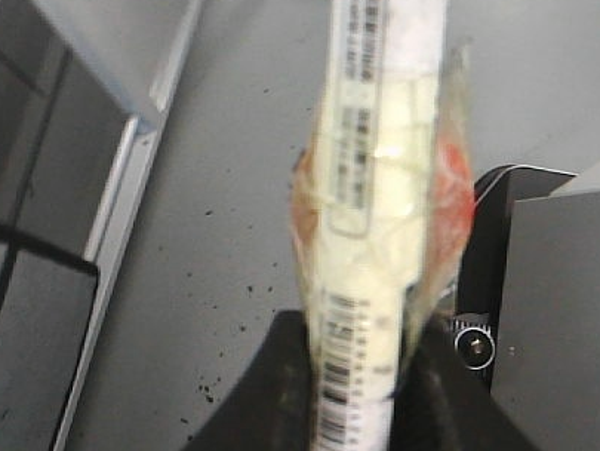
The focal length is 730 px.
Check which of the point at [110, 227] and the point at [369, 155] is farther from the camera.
Comparing the point at [110, 227] with the point at [369, 155], the object at greater depth is the point at [110, 227].
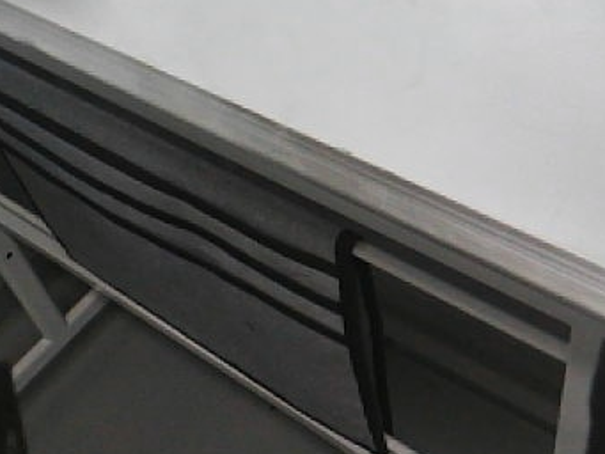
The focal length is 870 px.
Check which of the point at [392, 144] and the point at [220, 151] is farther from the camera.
Comparing the point at [392, 144] with the point at [220, 151], the object at greater depth is the point at [220, 151].
